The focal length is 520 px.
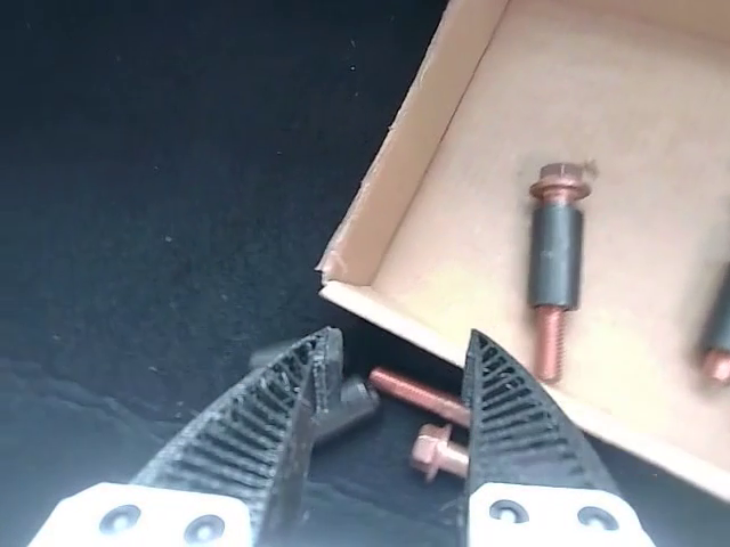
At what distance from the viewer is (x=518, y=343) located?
0.629 feet

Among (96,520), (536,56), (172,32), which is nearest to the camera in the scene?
(96,520)

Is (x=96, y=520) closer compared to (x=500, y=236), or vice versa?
(x=96, y=520)

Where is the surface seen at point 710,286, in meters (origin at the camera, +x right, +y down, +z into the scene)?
(0.119, 0.007, 0.176)

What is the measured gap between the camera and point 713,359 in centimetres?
17.0

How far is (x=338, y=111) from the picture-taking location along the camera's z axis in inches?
9.16

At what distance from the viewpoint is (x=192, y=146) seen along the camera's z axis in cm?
25.0

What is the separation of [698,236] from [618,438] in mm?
77

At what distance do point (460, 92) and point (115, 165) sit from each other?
0.567 ft

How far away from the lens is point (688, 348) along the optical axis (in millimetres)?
175

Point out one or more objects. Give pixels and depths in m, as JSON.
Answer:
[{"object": "cardboard box", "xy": [388, 158], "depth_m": 0.180}, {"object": "dark sleeve", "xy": [349, 402], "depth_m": 0.203}]

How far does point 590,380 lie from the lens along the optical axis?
0.597 ft

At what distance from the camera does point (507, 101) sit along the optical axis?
0.21 meters

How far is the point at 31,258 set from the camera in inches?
10.64

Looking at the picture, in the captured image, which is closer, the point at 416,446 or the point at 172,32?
the point at 416,446

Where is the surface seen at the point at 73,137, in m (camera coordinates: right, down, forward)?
(-0.151, -0.068, 0.275)

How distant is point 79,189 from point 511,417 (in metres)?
0.25

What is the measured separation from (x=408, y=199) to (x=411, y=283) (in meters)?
0.03
